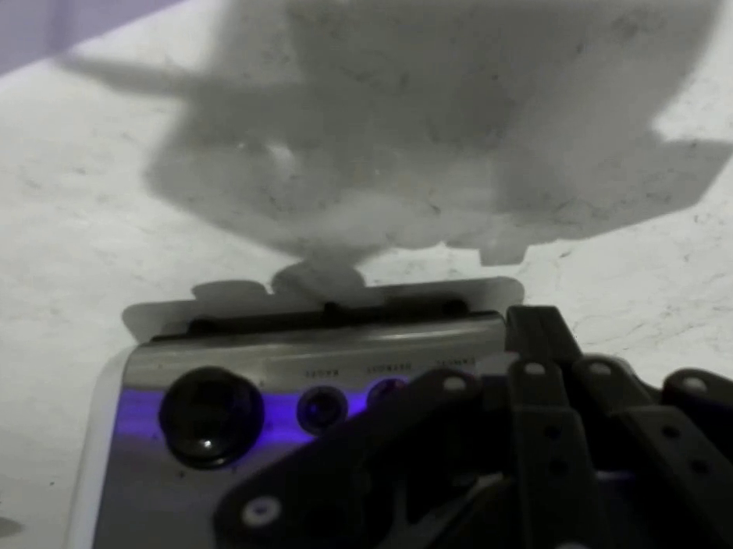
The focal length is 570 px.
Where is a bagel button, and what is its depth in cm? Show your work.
Position in the image: (322, 409)
Endpoints: (298, 422), (343, 393)
Apparent span = sqrt((343 - 298)^2 + (422 - 393)^2) = 54 px
True span: about 1.7 cm
Distance from the camera = focal length * true span / apparent span = 570 * 1.7 / 54 = 17.9 cm
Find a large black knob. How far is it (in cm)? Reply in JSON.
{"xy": [211, 417], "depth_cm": 16.8}
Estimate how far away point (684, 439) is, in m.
0.10
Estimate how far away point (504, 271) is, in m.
0.22
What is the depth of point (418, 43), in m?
0.13
